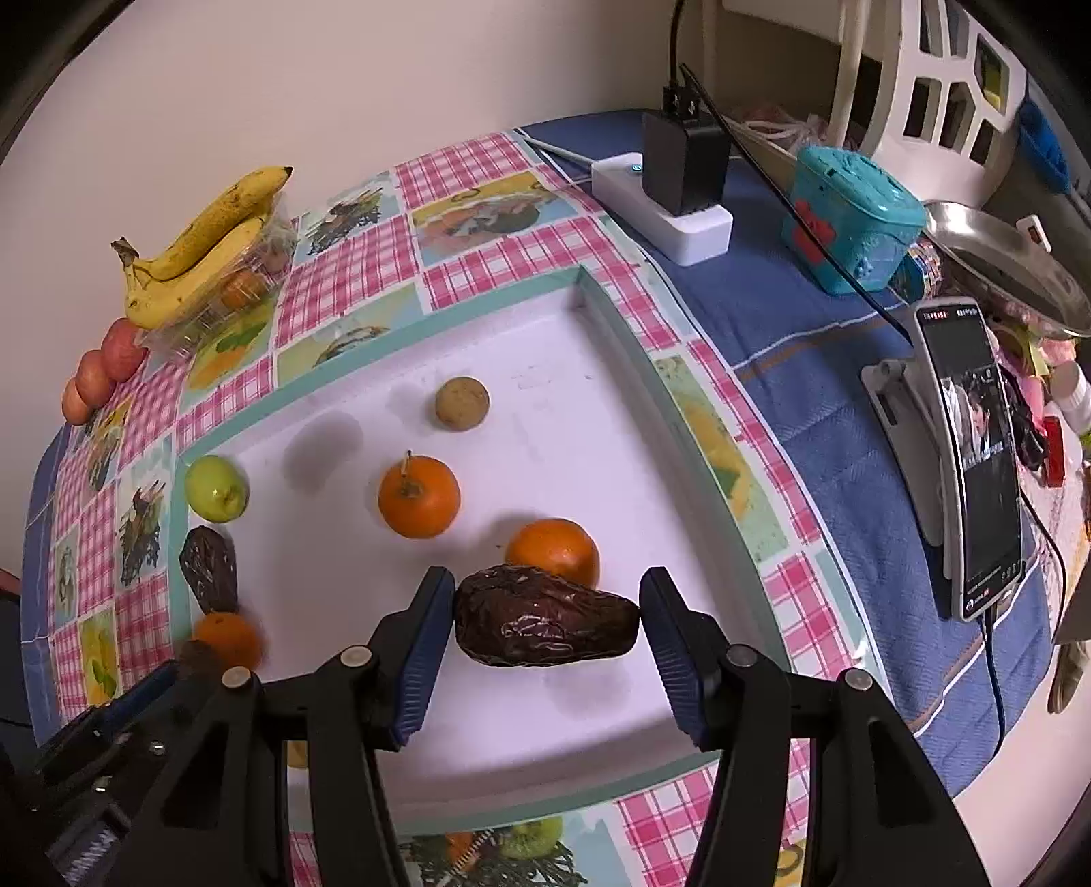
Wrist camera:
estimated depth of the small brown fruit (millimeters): 186
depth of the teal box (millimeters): 162
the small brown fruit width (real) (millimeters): 28
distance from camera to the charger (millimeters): 203
